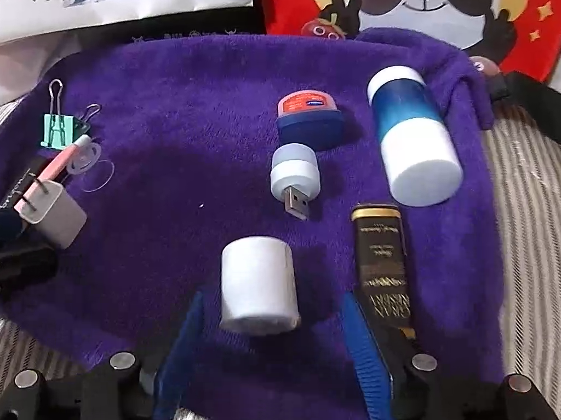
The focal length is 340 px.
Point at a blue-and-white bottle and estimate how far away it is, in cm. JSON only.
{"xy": [411, 137], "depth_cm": 14.0}
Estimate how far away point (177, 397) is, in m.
0.077
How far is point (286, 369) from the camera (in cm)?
12.3
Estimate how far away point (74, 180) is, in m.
0.199
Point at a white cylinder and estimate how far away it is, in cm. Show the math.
Position in the image: (260, 285)
Edge pixels: (259, 336), (262, 236)
Span in pixels = √((262 − 259)² + (336 − 236)²) = 100 px
Physical span ≈ 3.8 cm
Distance = focal length × physical span / span in pixels = 340 × 3.8 / 100 = 12.9 cm
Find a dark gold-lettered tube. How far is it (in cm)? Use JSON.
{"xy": [381, 266], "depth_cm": 13.4}
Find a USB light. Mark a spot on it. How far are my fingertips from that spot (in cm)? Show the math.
Where the fingertips would meet: at (276, 302), depth ≈ 12.9 cm
USB light: at (293, 176), depth ≈ 15.0 cm
Forward = object depth − fingertip depth = 15.0 − 12.9 = 2.1 cm
Right of the fingertips ≈ 0.8 cm
Down from the fingertips ≈ -5.2 cm
Straight-line distance = √(forward² + right² + down²) = √(2.1² + 0.8² + (-5.2)²) = 5.7 cm
